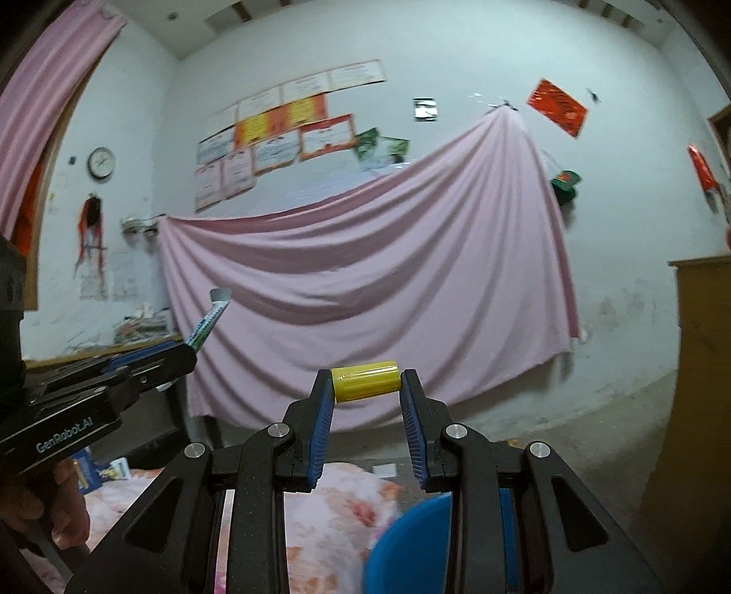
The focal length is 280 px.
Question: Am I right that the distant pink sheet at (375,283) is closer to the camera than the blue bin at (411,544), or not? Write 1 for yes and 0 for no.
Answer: 0

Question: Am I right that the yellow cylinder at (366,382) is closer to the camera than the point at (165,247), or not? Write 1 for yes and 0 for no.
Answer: 1

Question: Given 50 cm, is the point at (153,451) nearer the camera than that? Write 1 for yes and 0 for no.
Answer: 0

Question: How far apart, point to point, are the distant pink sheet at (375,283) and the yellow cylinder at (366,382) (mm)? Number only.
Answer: 970

